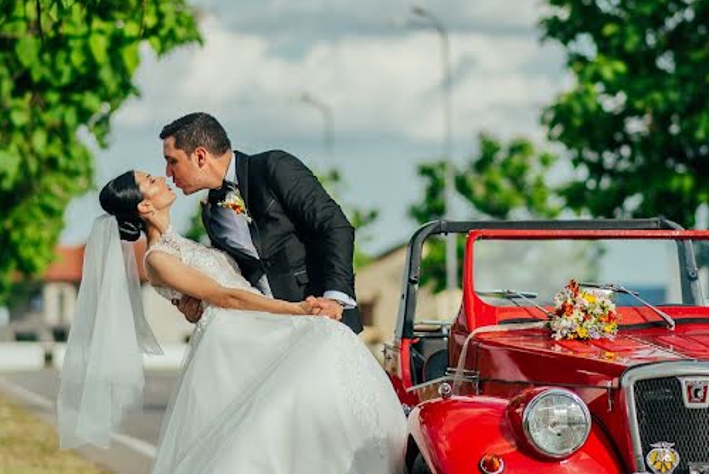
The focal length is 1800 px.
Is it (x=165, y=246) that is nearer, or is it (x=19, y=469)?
(x=165, y=246)

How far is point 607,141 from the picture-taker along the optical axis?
24.4m

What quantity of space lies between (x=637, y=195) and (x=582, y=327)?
617 inches

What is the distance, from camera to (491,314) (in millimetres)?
9262

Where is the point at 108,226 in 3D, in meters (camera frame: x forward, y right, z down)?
(8.13, -1.10, -0.05)

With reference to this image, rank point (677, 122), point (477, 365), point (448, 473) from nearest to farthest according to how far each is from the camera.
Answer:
point (448, 473), point (477, 365), point (677, 122)

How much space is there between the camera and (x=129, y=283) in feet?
27.2

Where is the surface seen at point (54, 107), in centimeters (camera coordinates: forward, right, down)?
(1762, -290, -126)

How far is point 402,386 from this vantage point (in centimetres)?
986

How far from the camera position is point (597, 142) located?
79.9 ft

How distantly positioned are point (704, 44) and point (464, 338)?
50.3 ft

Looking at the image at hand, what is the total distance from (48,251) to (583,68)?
10.2 m

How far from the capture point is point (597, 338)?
28.2ft

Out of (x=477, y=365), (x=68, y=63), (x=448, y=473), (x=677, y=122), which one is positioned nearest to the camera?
(x=448, y=473)

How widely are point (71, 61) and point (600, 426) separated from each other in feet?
31.1

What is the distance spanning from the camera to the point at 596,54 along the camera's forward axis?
2401 centimetres

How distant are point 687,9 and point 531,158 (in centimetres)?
4069

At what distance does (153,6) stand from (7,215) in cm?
779

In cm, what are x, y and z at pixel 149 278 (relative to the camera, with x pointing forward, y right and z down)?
(806, -91, 19)

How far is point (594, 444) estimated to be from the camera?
7.60 m

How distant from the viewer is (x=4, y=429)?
2612cm

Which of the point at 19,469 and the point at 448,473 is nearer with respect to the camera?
the point at 448,473

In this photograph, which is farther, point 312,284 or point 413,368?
point 413,368
